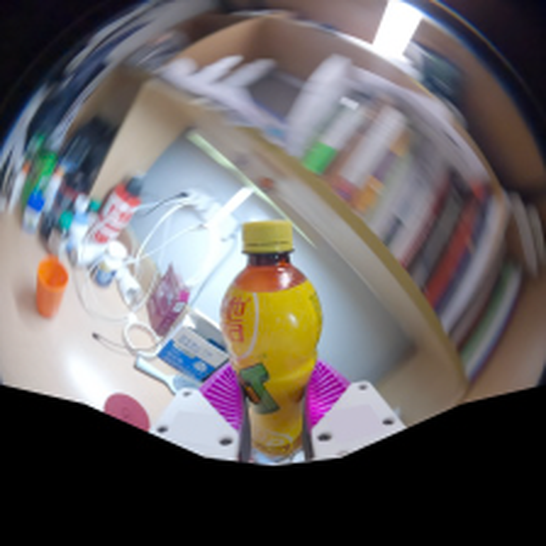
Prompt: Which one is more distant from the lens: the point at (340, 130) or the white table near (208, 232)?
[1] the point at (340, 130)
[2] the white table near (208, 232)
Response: 2

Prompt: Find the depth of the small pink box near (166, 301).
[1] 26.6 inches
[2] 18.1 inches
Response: 2

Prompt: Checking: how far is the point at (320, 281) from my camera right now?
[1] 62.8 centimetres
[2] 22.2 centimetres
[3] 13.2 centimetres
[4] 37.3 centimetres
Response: 1

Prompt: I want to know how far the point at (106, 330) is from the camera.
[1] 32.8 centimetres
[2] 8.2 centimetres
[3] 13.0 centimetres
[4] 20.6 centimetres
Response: 1

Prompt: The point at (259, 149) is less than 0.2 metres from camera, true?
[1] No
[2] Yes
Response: 1

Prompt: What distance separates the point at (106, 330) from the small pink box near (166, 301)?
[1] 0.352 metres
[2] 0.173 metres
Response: 2

